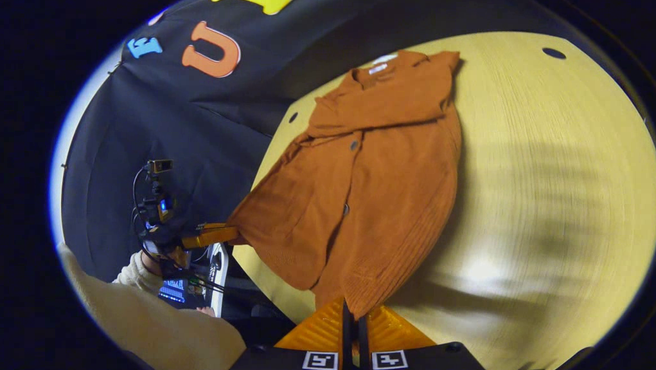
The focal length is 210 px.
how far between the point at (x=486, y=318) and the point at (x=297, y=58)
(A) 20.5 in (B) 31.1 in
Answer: (B) 31.1 in
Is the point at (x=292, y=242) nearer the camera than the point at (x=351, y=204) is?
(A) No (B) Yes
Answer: (A) No
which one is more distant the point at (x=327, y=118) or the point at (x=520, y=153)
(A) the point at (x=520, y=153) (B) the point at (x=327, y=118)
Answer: (B) the point at (x=327, y=118)
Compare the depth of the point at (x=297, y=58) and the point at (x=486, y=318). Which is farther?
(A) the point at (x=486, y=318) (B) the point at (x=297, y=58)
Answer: (B) the point at (x=297, y=58)
